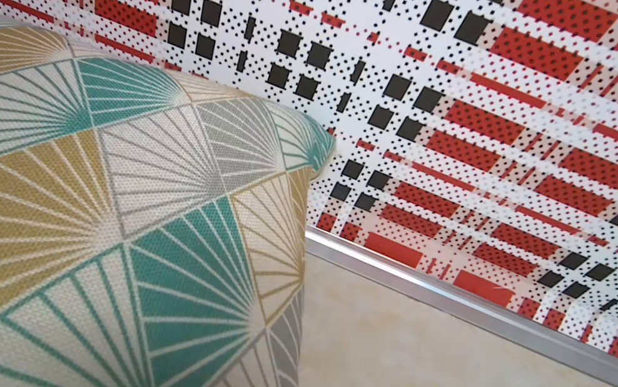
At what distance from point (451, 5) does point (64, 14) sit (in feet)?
1.24

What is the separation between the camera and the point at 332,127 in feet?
1.49

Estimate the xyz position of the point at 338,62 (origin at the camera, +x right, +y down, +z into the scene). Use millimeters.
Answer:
(25, -116, 410)

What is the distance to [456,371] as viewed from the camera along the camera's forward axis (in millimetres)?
429

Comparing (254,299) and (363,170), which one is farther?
(363,170)

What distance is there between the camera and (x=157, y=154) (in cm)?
23.0

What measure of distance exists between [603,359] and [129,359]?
57.0 centimetres

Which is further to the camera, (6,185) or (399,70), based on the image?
(399,70)

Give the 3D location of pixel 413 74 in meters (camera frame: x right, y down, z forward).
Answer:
(0.092, -0.103, 0.408)

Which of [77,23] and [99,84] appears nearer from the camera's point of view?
[99,84]

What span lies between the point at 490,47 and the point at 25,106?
0.36m

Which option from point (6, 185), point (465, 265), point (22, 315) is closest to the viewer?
point (22, 315)

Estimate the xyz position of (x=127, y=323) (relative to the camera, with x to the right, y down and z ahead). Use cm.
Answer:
(-7.4, 4.9, 16.3)

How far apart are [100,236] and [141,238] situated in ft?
0.06

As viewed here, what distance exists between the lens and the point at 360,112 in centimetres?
43.9

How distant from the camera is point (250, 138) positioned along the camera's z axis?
11.56 inches

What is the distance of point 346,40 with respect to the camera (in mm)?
396

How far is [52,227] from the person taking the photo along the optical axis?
17.0 centimetres

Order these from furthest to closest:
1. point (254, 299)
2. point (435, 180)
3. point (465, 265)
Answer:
point (465, 265) > point (435, 180) > point (254, 299)

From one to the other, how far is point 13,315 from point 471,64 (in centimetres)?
38.4

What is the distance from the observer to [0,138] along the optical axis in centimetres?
18.7

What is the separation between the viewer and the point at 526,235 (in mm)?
502

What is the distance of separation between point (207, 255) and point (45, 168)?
0.289 feet
